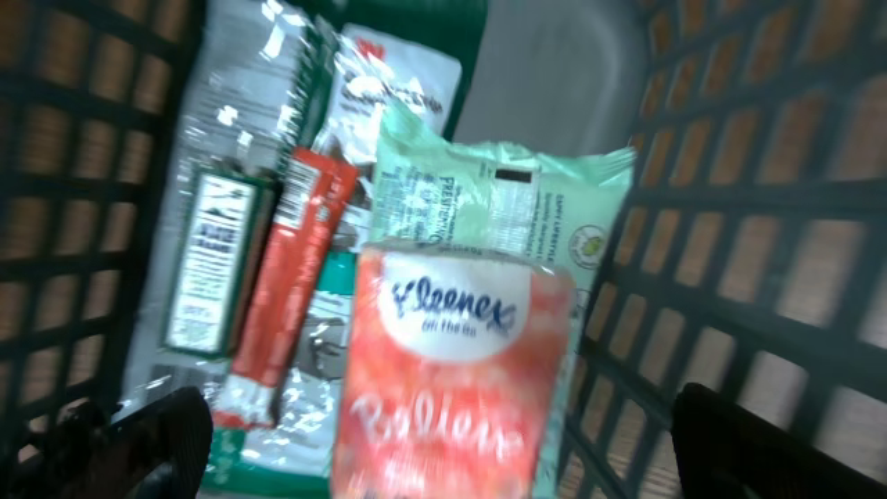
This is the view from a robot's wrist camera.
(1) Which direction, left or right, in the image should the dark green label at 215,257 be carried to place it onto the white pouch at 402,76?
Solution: Right
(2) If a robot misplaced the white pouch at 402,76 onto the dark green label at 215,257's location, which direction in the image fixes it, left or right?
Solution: Right
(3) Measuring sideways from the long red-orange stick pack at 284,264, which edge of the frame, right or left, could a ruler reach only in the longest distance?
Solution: Right
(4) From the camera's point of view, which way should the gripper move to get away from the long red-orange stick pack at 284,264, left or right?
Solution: Right
